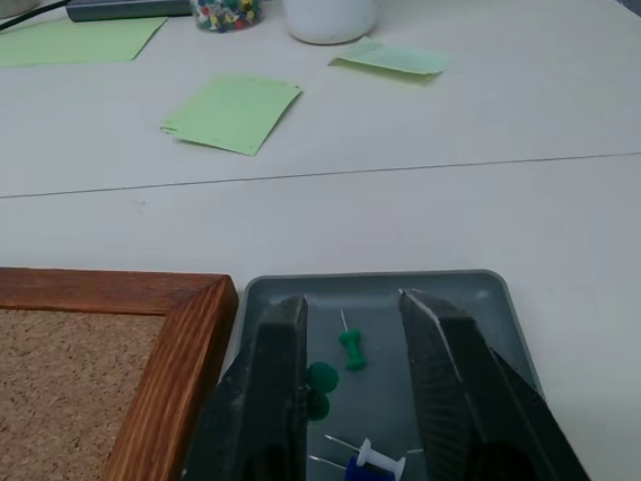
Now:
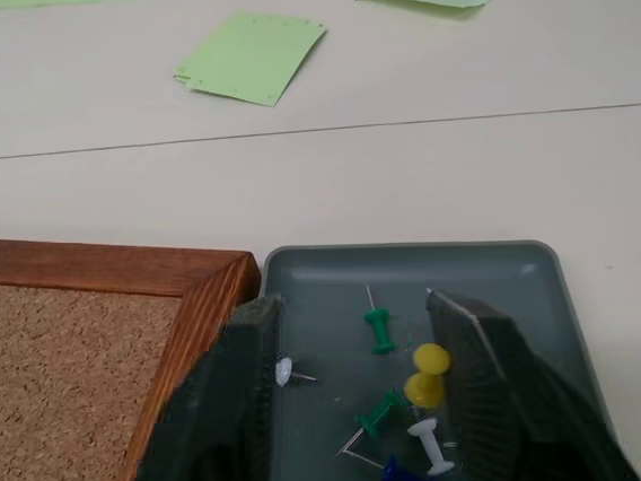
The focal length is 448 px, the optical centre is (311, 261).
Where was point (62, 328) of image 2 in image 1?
[50, 345]
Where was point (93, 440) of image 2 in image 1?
[78, 445]
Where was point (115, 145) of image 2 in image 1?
[106, 185]
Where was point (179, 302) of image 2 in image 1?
[163, 319]
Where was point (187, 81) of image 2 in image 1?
[174, 133]
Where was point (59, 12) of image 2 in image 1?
[56, 70]
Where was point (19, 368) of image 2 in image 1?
[7, 383]
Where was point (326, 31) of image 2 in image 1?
[302, 92]
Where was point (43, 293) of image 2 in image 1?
[32, 314]
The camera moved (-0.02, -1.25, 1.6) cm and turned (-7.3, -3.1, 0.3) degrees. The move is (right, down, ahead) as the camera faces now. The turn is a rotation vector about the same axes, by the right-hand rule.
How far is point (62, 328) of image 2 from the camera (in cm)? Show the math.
Match in image 1: (50, 345)
Lens distortion: small
Without the rotation = (50, 345) rotated by (7.3, 3.1, -0.3) degrees = (85, 287)
Shift in y = 287 - 328 = -41 px
Pixels from centre = 287 - 261 = 26 px
Depth = (focal length * move down - pixels from centre * move ahead) / shift = (448 * (-1.25) - 26 * 1.6) / (-41) = (-560 - 41.6) / (-41) = -601.6 / (-41) = 14.7 cm
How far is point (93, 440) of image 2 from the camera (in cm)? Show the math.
Match in image 1: (78, 445)
Lens distortion: small
Without the rotation = (78, 445) rotated by (7.3, 3.1, -0.3) degrees = (118, 379)
Shift in y = 379 - 440 = -61 px
Pixels from centre = 379 - 261 = 118 px
Depth = (focal length * move down - pixels from centre * move ahead) / shift = (448 * (-1.25) - 118 * 1.6) / (-61) = (-560 - 188.8) / (-61) = -748.8 / (-61) = 12.3 cm
